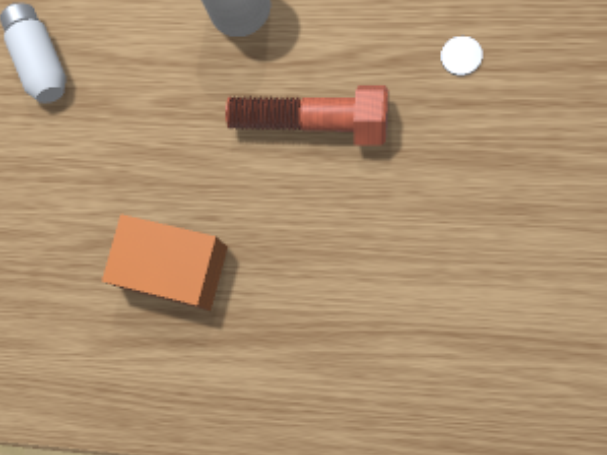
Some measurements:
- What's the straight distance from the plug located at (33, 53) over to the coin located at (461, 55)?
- 20.9 centimeters
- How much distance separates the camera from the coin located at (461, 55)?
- 38.6 centimeters
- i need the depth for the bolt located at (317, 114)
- 37.0 centimeters
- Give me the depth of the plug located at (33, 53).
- 39.4 centimeters
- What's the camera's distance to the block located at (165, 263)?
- 35.8 centimeters
